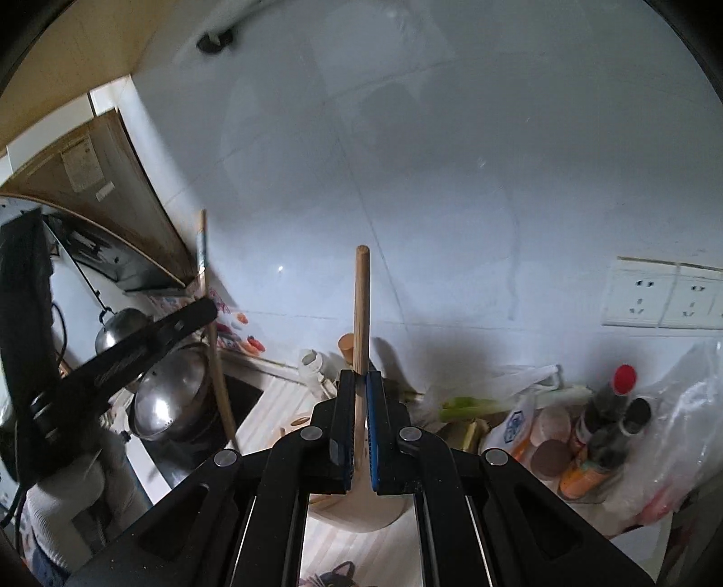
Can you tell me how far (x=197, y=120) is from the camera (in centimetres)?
25.5

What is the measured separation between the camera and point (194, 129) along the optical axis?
266mm

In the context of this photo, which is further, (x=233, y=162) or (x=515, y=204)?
(x=233, y=162)

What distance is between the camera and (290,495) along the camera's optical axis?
2.05 inches

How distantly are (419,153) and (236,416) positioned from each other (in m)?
0.70

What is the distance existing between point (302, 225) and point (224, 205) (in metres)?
0.14

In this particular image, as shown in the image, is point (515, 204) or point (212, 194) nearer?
point (515, 204)

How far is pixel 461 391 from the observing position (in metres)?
0.36

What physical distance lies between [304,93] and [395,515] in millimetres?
553

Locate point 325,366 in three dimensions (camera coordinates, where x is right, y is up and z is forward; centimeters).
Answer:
(-6.6, -9.7, 44.0)

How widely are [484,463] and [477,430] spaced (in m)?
0.27

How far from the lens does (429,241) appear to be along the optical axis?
0.874ft

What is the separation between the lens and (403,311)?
0.35 meters

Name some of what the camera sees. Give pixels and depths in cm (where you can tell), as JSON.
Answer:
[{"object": "striped cat mat", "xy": [335, 574]}, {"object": "plain wooden chopstick", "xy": [362, 307], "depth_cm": 12.0}]

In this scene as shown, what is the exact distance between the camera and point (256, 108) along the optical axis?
0.22 metres

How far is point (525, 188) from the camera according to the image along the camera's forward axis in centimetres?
18.9

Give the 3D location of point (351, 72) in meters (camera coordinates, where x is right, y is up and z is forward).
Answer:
(-0.012, 0.197, 0.170)

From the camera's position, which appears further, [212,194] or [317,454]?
[212,194]
